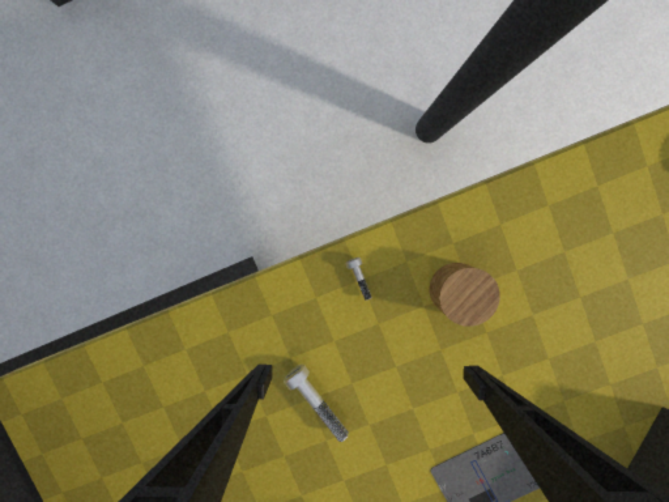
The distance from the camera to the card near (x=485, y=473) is 0.253 m.
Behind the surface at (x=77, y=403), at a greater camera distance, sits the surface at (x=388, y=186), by 0.834 m.
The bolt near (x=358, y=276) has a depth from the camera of 0.232 m.
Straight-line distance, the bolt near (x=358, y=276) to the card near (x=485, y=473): 0.187 m.
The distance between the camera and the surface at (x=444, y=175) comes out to 1.082 m.
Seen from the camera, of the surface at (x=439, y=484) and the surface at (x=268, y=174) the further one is the surface at (x=268, y=174).
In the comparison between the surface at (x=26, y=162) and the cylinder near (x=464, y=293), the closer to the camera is the cylinder near (x=464, y=293).
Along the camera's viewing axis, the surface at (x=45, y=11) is 1.056 m out.
